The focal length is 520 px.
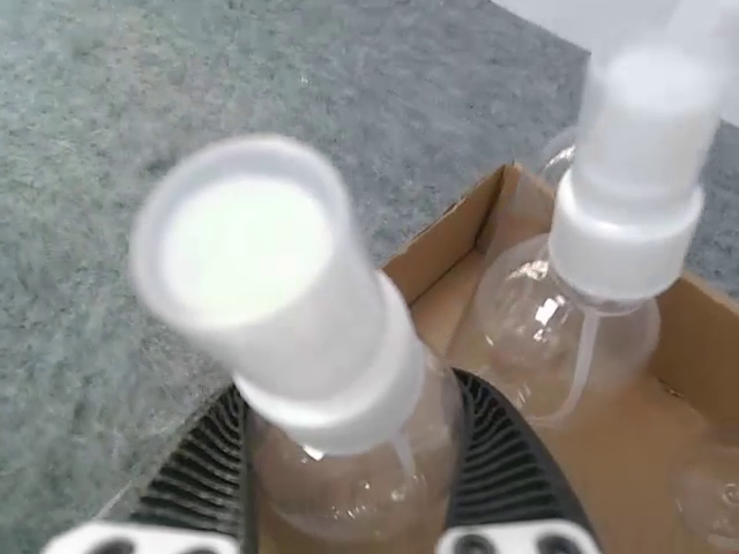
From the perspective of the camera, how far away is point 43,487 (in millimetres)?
217

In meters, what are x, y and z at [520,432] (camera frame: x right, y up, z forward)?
(0.027, -0.030, 0.101)

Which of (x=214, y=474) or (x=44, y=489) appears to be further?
(x=44, y=489)

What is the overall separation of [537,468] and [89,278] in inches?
9.90

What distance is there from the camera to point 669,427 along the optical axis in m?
0.258

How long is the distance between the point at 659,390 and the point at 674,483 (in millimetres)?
45

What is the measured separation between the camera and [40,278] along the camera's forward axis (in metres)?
0.265

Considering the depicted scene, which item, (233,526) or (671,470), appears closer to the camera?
(233,526)

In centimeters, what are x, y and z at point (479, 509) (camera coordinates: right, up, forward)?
(1.7, -3.9, 8.7)

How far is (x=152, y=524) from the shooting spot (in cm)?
8.0

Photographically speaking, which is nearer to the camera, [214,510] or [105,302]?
[214,510]

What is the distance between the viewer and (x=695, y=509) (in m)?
0.239

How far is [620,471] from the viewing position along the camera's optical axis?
247mm

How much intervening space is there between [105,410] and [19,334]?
0.059 meters

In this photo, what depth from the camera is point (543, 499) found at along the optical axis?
8.6 centimetres

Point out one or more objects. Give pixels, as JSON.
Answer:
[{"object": "clear plastic spray bottle", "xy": [336, 491]}]

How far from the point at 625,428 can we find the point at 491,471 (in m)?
0.194

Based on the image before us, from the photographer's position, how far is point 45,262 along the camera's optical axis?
270 millimetres
